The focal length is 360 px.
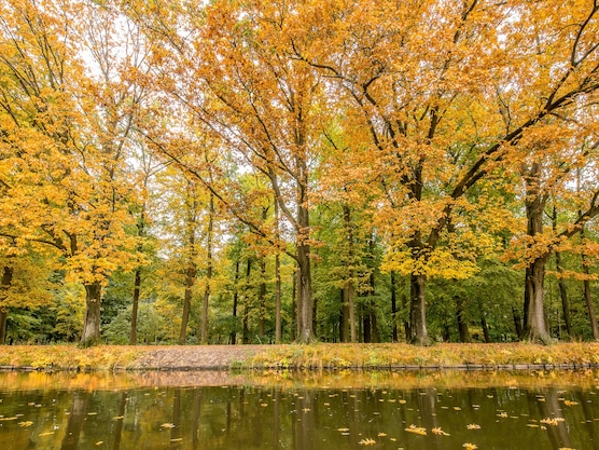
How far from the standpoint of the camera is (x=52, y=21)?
15.0 metres

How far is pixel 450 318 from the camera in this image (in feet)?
75.8

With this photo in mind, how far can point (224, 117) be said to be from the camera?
45.0ft

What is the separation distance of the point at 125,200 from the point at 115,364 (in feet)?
27.5

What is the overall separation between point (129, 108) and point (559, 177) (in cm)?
1585

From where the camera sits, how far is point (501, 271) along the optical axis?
18850 mm

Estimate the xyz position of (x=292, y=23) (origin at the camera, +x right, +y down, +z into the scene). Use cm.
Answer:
(-23, -623, 1099)

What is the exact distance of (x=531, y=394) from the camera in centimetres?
737

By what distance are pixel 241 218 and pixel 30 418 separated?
994 cm

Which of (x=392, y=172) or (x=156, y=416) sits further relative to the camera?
(x=392, y=172)

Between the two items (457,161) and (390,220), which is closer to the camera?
(390,220)

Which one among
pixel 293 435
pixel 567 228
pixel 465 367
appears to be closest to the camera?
pixel 293 435

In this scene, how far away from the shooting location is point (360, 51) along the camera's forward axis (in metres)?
10.9

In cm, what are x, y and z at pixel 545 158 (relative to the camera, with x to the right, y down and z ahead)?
(1008, -274, 1485)

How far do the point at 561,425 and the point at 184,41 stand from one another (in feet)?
48.0

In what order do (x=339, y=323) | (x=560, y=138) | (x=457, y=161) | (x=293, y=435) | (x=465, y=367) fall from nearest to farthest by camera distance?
(x=293, y=435), (x=560, y=138), (x=465, y=367), (x=457, y=161), (x=339, y=323)

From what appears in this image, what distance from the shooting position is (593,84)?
380 inches

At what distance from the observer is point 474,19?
1154 cm

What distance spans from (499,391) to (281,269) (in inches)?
677

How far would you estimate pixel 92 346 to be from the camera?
584 inches

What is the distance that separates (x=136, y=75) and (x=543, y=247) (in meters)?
16.5

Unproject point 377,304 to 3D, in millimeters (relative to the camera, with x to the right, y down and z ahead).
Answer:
(5467, 5602, 25133)

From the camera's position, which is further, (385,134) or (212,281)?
(212,281)
